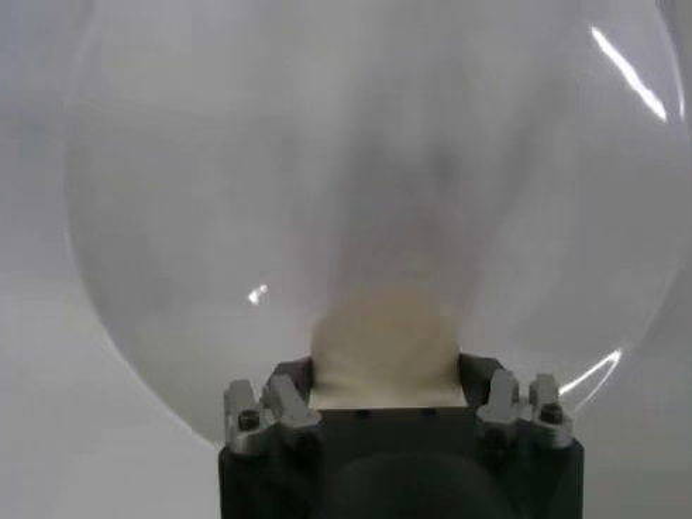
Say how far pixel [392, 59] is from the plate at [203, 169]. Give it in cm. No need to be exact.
12 cm

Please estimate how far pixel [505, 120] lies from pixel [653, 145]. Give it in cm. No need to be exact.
8 cm

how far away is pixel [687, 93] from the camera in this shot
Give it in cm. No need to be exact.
25 cm

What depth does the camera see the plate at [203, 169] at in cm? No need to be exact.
25 cm

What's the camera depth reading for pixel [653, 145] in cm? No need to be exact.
24 cm

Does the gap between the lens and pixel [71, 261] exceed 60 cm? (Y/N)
N

